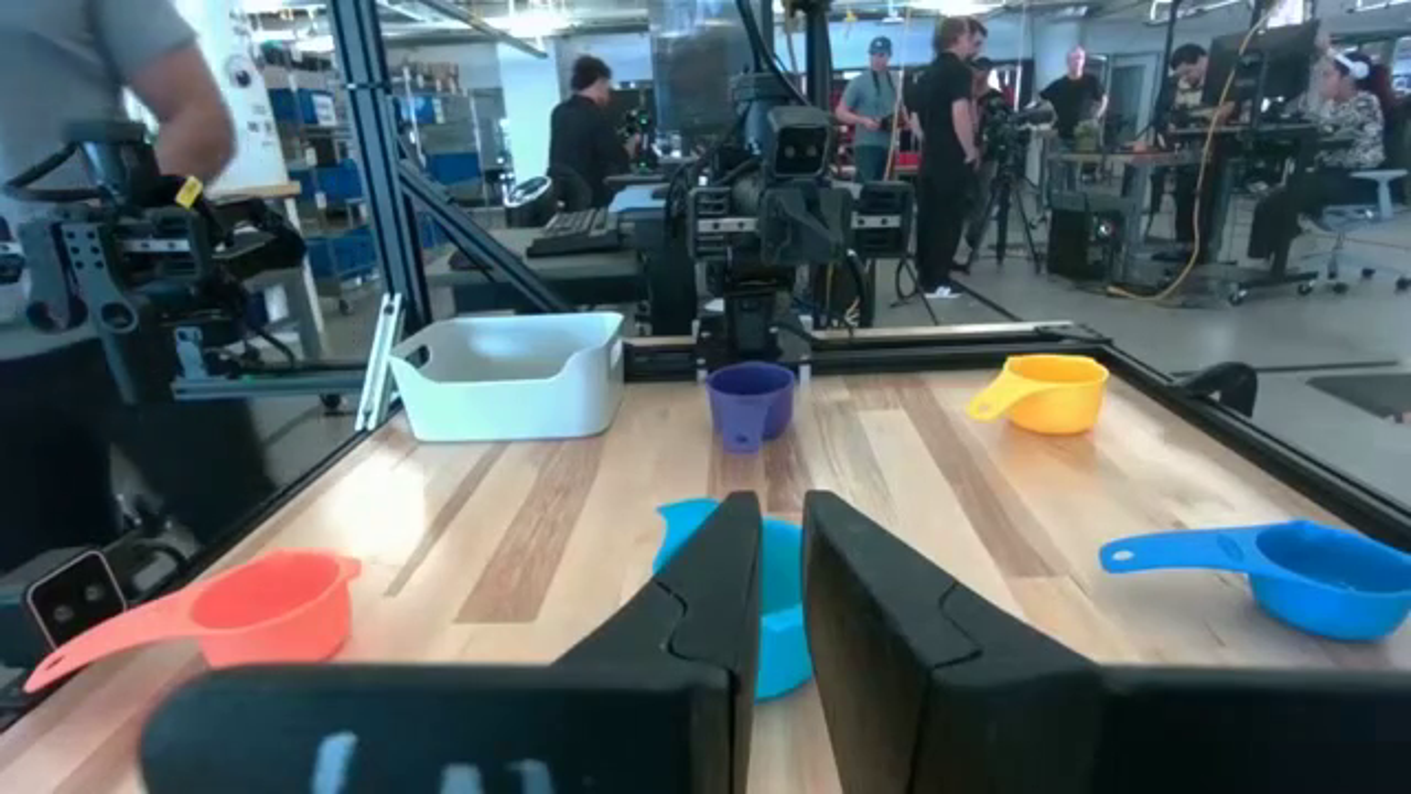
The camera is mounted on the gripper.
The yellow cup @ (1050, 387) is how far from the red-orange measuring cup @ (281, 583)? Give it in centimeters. Roughly 55.1cm.
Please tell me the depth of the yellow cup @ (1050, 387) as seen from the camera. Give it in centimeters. Roughly 57.3cm.
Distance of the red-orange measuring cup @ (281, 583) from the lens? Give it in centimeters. Roughly 38.6cm.
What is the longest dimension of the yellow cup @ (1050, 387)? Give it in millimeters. Roughly 104mm.
